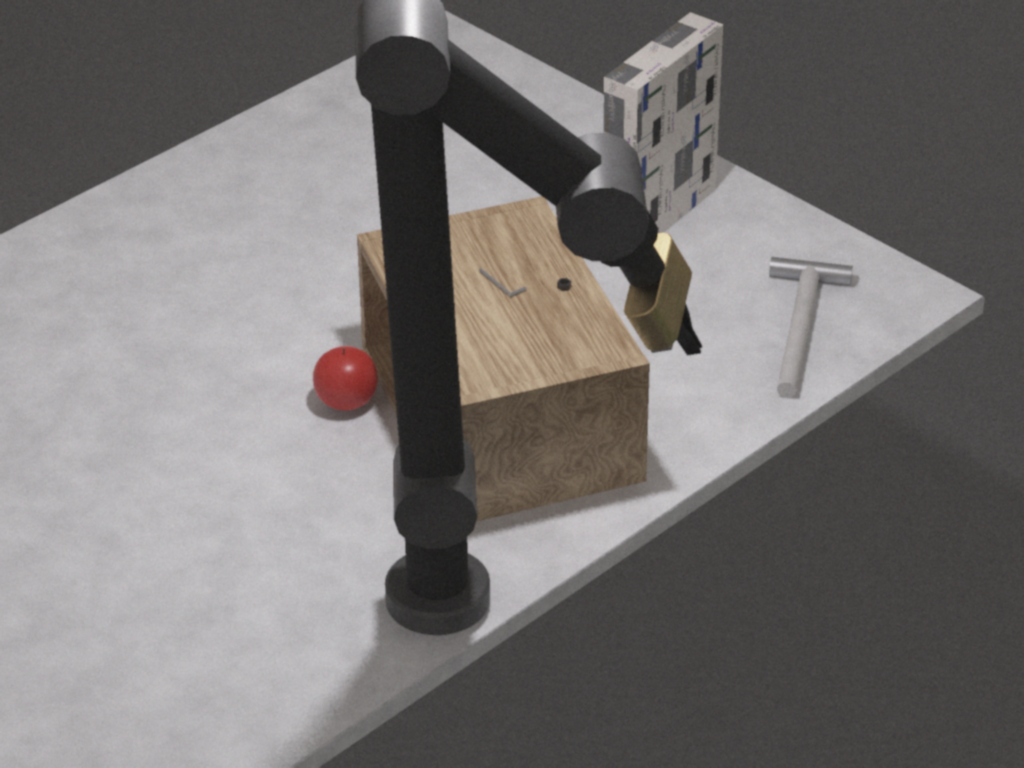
Input: Report the point-to-point distance between the hex key at (500, 286) and the hammer at (802, 309). In m, please. Tell me briefly.
Output: 0.46m or so.
Input: What's the range from the camera to the hammer at (802, 309)? In m, please. Tell me briefly.
Output: Depth: 3.70m.
Input: What depth would a depth sensor at the camera report for the surface at (817, 356)? In m, please. Tell me briefly.
Output: I'd estimate 3.66m.
Input: Note to self: check how much farther the box at (671, 115) is from the camera than the surface at (692, 337). In m, please. Tell me briefly.
Output: The box at (671, 115) is farther by 0.71m.
